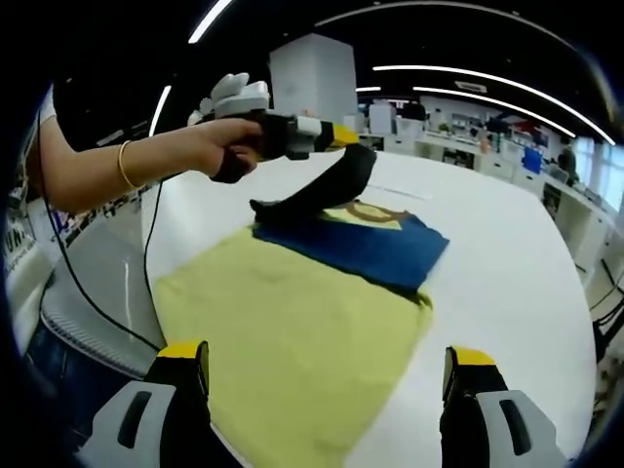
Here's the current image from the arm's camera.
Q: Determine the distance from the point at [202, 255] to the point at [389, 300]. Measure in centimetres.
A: About 31.2 cm.
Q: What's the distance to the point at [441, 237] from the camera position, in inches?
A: About 12.3 in.
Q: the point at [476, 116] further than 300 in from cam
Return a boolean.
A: False
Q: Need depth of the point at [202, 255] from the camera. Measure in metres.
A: About 0.327 m.
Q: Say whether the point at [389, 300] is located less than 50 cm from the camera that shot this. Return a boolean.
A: True
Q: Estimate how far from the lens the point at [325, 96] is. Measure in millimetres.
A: About 2441 mm.
